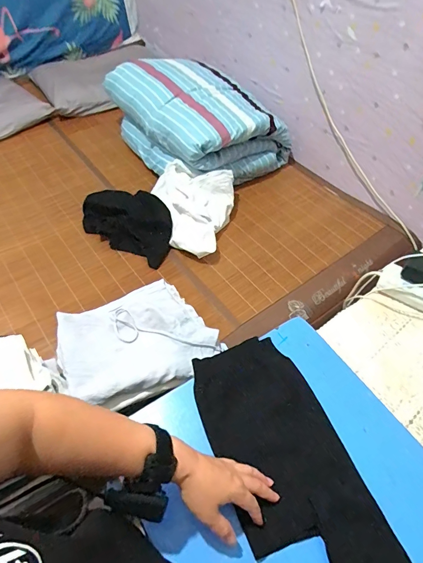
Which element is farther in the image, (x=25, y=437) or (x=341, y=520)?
(x=341, y=520)

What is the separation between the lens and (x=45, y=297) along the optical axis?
110.9cm

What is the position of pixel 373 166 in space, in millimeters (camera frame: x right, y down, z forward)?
(573, -408, 1255)

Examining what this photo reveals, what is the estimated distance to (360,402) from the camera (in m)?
0.571

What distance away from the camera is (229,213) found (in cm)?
127.4

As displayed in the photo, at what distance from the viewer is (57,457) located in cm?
31.8

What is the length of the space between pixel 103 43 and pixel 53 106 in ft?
2.172

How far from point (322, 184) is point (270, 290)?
59.4 centimetres

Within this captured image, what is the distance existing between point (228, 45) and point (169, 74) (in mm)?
344

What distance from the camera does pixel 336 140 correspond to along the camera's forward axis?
135.7 centimetres

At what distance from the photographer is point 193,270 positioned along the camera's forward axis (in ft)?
3.830

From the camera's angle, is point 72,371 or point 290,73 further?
point 290,73

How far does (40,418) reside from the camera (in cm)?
31.5

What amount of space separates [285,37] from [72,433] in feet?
4.885

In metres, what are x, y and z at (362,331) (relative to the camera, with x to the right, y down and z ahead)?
(0.288, 0.095, 0.677)

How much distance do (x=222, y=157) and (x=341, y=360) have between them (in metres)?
0.885

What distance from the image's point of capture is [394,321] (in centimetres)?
69.6

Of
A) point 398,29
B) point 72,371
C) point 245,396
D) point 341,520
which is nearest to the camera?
point 341,520

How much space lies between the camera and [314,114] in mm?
1384

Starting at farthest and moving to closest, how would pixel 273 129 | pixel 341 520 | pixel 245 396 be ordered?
1. pixel 273 129
2. pixel 245 396
3. pixel 341 520

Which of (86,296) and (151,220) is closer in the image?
(86,296)

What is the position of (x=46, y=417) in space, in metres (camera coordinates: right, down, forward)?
(-0.149, 0.122, 0.318)

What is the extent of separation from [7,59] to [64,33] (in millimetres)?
305
